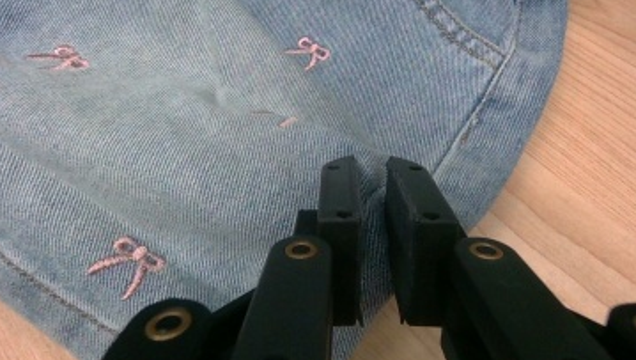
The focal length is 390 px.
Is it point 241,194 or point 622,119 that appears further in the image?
point 622,119

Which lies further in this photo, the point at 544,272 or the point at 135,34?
the point at 135,34

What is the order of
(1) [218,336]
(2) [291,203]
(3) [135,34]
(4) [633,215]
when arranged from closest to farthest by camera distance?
1. (1) [218,336]
2. (2) [291,203]
3. (4) [633,215]
4. (3) [135,34]

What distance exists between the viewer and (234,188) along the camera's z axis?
0.392ft

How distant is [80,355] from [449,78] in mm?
154

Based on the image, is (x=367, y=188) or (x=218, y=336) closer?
(x=218, y=336)

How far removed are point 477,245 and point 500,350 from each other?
0.077 ft

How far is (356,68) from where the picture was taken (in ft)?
0.519

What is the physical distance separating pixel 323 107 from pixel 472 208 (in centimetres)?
6.5

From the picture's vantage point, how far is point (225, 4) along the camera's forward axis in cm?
16.7

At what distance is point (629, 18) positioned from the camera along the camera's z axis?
0.177 metres

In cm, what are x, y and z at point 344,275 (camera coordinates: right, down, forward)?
(0.6, 2.0, 7.9)

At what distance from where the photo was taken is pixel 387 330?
11.9 cm

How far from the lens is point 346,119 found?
14.5 centimetres

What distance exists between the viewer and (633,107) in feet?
0.518

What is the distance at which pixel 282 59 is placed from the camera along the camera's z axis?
15.8 centimetres

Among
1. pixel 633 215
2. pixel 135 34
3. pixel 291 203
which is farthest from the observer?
pixel 135 34

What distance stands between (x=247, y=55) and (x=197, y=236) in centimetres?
8.1

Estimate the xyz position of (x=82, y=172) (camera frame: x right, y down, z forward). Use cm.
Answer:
(-7.8, -0.2, 13.0)

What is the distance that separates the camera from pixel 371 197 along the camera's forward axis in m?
0.122

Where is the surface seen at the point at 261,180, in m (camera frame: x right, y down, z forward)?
(-0.018, 0.000, 0.121)

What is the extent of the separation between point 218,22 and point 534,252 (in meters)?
0.156

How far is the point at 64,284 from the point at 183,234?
3.7cm
